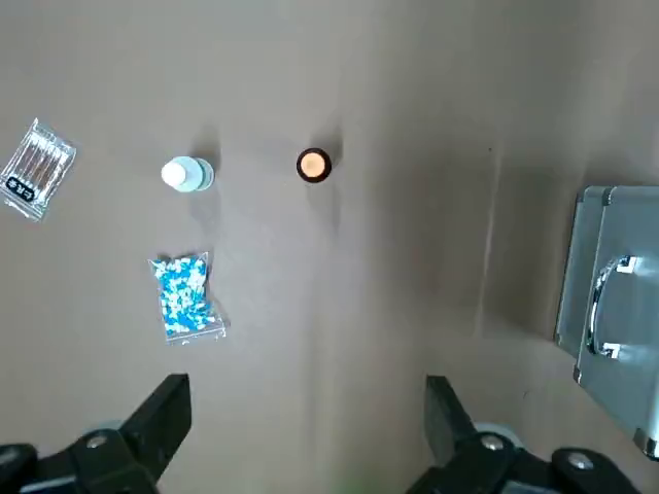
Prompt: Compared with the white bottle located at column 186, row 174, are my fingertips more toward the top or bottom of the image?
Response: bottom

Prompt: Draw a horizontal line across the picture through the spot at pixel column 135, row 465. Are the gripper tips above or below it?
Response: above

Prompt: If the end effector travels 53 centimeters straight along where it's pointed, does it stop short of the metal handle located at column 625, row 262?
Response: no

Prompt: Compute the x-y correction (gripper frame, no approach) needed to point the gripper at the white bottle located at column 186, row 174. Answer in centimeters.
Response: left 17.5 centimeters; up 10.4 centimeters

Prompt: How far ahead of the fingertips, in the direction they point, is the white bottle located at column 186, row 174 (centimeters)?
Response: 34.6 centimeters

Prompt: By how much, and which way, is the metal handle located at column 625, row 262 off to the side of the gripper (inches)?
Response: right 11.9 inches

